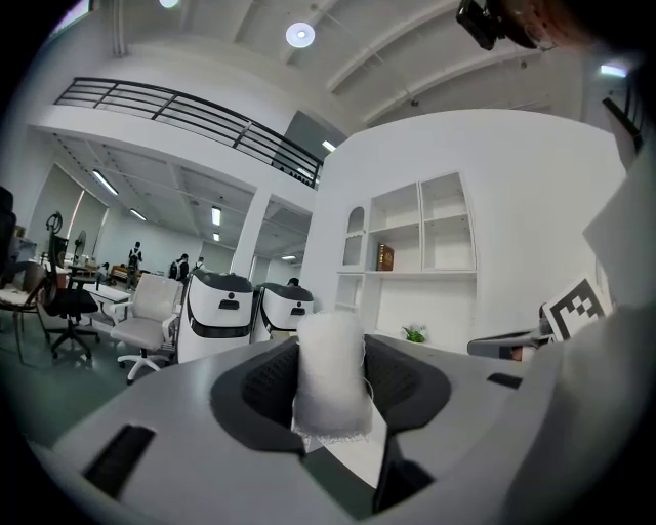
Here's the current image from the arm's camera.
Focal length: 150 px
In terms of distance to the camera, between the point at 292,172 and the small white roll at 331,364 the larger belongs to the point at 292,172.
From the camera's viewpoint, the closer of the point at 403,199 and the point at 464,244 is the point at 464,244.
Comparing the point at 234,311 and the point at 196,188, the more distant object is the point at 196,188.
